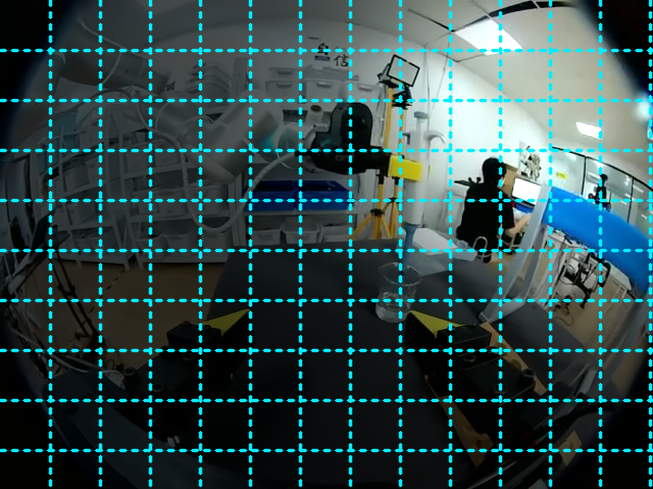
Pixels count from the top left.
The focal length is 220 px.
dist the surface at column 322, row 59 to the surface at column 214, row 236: 6.7 ft
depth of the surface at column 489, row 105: 7.2 ft
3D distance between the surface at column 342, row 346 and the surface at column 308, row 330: 0.2 ft
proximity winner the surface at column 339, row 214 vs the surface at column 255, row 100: The surface at column 255, row 100
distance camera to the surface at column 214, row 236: 5.4 ft
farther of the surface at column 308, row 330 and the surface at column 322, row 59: The surface at column 322, row 59
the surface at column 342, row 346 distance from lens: 0.9 ft
